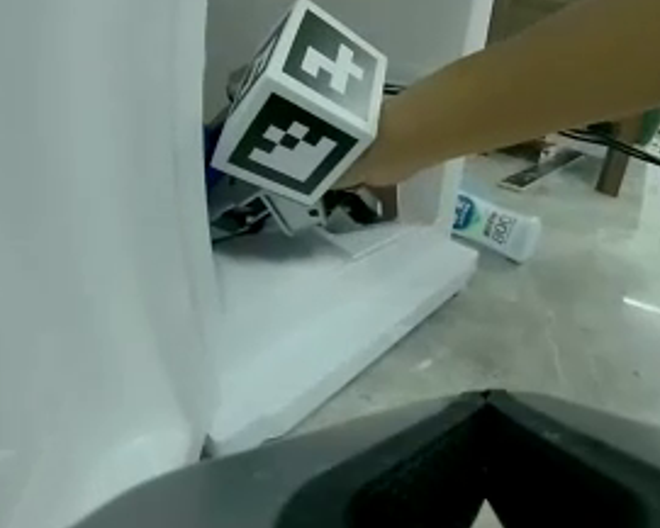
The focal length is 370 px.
ok so point (261,351) and point (188,446), which one is further away from the camera in this shot -> Point (261,351).
What's the depth to point (281,122)? Round it. -> 17 cm.
Where along the depth axis is point (225,154), counting from the camera? Round it. -> 19 cm.
Report the depth value at point (300,54). Round it. -> 16 cm.
How far off is point (449,79) from whoever took this picture? Round it. -> 18 cm.
Tell me how far into the scene point (376,100) sits, measured from the camera. Round it. -> 19 cm.
